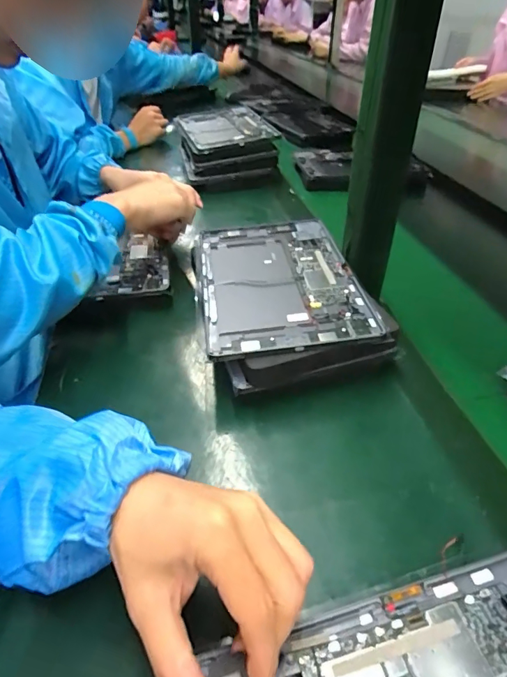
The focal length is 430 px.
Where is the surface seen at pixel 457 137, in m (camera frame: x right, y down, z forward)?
(0.576, -0.565, 1.188)

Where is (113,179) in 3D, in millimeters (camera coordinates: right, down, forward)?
(-221, -252, 677)

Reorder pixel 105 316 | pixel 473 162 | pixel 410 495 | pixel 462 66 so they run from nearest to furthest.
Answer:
pixel 410 495 < pixel 105 316 < pixel 473 162 < pixel 462 66

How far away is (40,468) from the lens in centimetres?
26.1

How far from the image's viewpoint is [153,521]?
0.22m

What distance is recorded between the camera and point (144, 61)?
3.901 feet

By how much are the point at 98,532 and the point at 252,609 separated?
93 millimetres

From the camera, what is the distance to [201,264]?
1.693 feet

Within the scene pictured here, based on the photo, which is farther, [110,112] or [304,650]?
[110,112]

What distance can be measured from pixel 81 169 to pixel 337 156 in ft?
1.73

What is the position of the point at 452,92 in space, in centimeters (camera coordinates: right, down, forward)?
(73.7, -91.2, 155.9)

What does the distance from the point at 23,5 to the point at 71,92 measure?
1.164 ft

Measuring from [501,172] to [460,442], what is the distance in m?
0.88

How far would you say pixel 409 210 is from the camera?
32.04 inches

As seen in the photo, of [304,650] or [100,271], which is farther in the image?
[100,271]

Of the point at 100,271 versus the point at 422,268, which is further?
the point at 422,268

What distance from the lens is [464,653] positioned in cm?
23.4

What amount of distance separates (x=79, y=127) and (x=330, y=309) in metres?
0.78

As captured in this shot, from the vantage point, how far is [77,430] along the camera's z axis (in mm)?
277

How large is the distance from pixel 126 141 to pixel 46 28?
0.40 metres

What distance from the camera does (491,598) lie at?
0.830 feet

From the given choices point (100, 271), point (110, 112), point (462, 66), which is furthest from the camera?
point (462, 66)

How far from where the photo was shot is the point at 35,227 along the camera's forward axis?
1.361 feet
